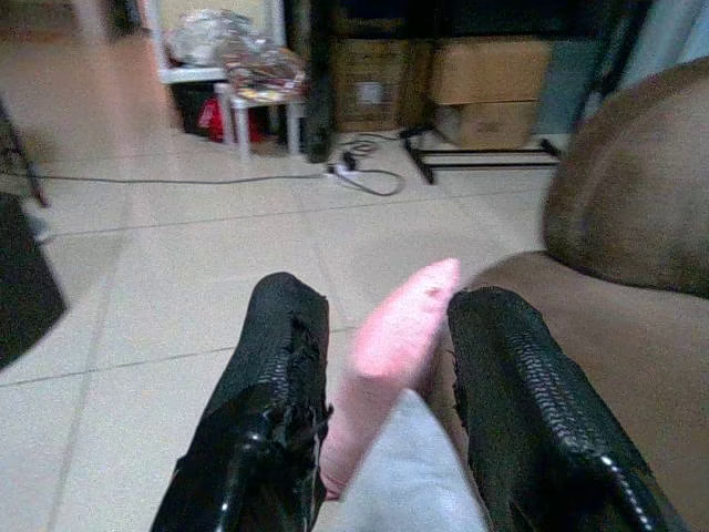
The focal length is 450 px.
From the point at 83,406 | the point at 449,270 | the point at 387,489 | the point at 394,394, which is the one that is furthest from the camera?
the point at 83,406

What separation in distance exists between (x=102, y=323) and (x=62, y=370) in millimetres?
140

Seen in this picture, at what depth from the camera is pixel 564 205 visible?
0.633 meters

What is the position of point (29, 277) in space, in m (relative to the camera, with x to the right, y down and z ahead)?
(-0.702, 0.032, 0.965)

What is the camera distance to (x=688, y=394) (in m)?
0.462

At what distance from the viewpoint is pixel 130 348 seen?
1.003 metres

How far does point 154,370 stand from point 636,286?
0.910m

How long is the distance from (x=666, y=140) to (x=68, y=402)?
110.2cm

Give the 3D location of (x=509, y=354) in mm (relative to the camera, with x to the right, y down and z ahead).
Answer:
(24, 14, 71)

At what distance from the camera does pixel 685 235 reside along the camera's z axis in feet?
1.977

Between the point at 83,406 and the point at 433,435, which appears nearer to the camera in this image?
the point at 433,435

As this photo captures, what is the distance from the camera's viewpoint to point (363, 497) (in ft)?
1.446

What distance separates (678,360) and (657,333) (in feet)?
0.148

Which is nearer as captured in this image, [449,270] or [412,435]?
[412,435]

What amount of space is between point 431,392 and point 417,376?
0.026 m

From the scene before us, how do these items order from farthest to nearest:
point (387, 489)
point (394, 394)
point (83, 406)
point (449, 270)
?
point (83, 406) → point (449, 270) → point (394, 394) → point (387, 489)

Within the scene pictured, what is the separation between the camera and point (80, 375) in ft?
3.095

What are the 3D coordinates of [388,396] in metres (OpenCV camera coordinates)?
(0.038, 0.158, 0.533)

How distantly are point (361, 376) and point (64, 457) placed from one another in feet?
2.086

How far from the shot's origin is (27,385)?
918 millimetres

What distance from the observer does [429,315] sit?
630 millimetres

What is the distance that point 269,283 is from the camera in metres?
0.094
